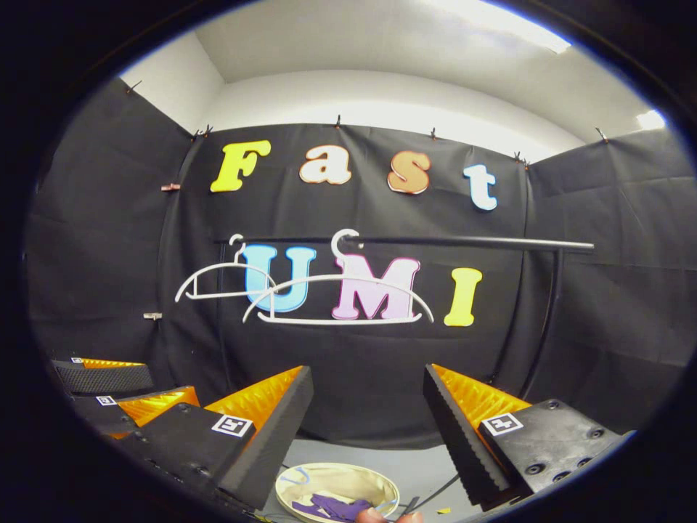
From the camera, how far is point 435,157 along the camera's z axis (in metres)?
0.974

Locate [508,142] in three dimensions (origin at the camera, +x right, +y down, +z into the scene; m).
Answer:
(1.086, -0.964, 1.133)

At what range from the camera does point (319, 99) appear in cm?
104.1

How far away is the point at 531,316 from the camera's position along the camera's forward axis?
2.841ft

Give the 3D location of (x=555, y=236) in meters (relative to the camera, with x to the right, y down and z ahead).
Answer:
(0.986, -0.148, 0.788)

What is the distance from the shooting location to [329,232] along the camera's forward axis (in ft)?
3.126

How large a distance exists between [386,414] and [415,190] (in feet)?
4.117

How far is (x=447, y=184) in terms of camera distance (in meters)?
0.969

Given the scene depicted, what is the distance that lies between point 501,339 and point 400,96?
1.761 meters

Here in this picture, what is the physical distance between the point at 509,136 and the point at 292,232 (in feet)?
5.527

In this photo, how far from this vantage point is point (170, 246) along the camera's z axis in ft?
2.935

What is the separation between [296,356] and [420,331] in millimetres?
573

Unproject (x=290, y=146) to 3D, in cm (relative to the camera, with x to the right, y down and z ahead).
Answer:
(-28.3, -61.7, 96.0)

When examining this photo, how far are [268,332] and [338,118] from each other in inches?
48.91

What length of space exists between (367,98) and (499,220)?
1.110m

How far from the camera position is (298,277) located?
3.101 ft

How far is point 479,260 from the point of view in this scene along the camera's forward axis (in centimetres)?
96.3

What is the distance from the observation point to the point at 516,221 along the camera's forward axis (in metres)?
0.970
